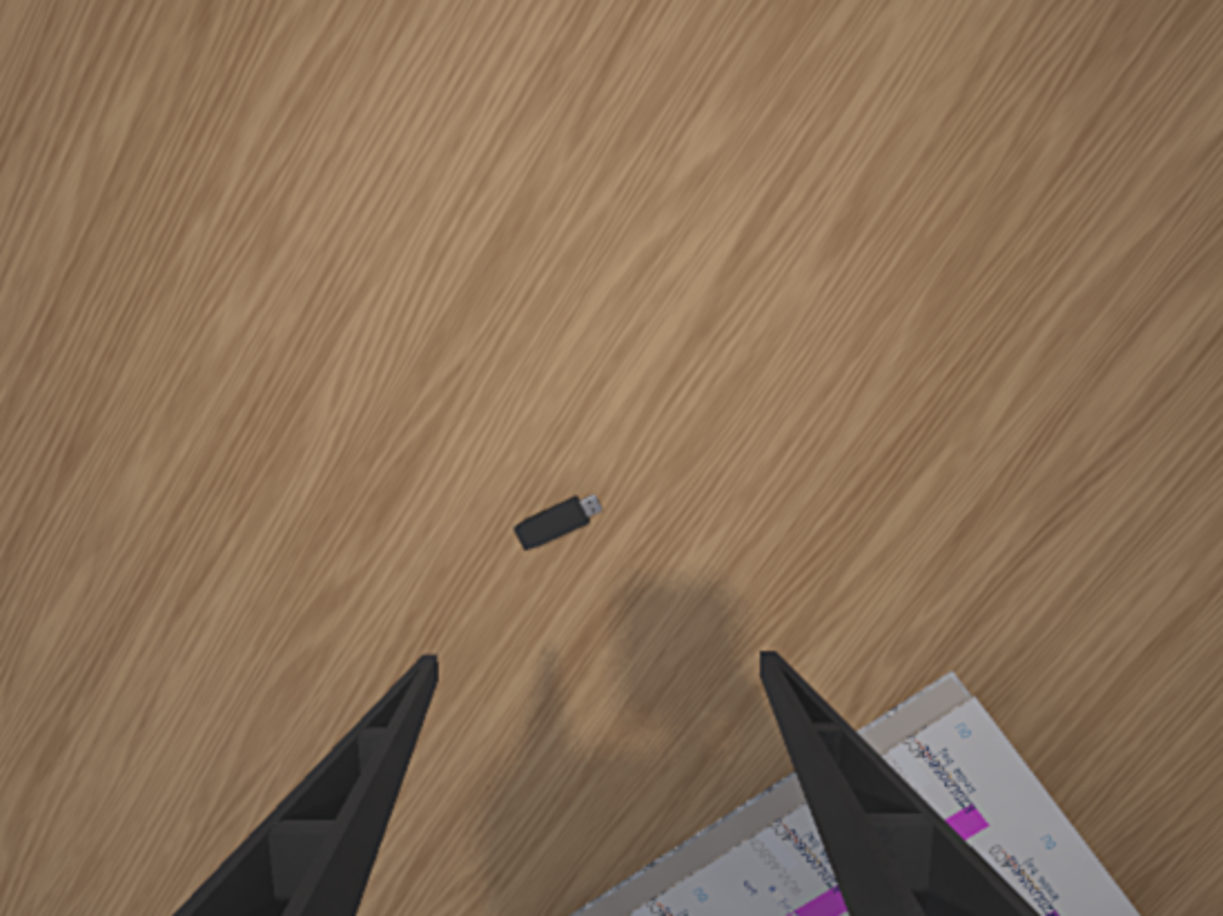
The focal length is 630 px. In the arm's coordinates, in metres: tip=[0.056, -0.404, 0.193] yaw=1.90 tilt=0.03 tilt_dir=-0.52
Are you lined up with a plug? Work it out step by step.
Plug: at (555, 520)
Going straight down, the gripper lands at: (605, 448)
Offset right in the picture ≈ -0.021 m
Offset up in the picture ≈ -0.030 m
Picture right, in the arm's axes = (cos(yaw), sin(yaw)) = (cos(1.90), sin(1.90)) = (-0.323, 0.946)
Picture up, in the arm's axes = (-sin(yaw), cos(yaw)) = (-0.946, -0.323)
Move = offset right * picture right + offset up * picture up = -0.021 * (-0.323, 0.946) + (-0.030) * (-0.946, -0.323) = (0.035, -0.010) m
Target = tip + move = (0.056, -0.404) + (0.035, -0.010) = (0.091, -0.414) m
Distance to move = sqrt(0.035^2 + (-0.010)^2) = 0.036 m
Lined up (within 0.02 m)? 0.036 >= 0.02, so no
